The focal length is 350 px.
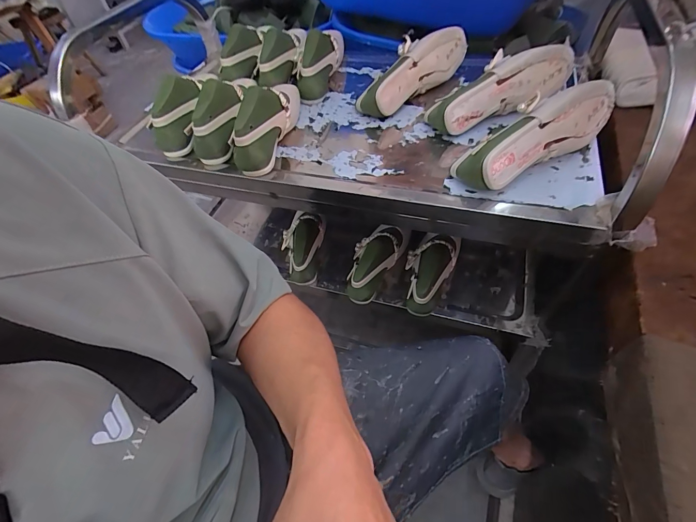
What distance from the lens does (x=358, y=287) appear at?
638 mm

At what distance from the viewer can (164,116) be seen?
0.54 metres

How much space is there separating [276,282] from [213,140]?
31.6cm

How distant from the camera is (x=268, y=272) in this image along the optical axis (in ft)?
1.11

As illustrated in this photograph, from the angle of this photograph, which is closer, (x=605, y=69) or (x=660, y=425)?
(x=660, y=425)

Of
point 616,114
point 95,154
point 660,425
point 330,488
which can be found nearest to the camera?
point 330,488

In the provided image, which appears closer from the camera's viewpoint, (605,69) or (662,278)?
(662,278)

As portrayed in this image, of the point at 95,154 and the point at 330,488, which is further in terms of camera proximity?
the point at 95,154

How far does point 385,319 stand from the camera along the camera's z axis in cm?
94.7

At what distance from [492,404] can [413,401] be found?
0.373ft

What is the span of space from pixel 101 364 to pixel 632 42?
0.81m

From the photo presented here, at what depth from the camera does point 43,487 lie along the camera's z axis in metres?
0.16

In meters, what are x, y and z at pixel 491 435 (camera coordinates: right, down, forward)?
(0.206, 0.250, 0.501)

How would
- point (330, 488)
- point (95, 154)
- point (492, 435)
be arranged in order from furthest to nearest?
point (492, 435), point (95, 154), point (330, 488)

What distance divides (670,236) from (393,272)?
446mm

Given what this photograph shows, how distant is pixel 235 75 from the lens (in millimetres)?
715

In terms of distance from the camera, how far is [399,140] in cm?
58.0

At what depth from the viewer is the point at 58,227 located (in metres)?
0.18

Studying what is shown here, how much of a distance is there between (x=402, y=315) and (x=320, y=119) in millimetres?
526

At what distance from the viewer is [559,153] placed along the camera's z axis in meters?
0.46

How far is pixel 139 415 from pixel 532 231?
0.44 m

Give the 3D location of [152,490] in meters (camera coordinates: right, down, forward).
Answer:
(-0.114, 0.134, 0.204)

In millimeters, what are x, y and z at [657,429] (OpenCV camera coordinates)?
(269, 146, 304)
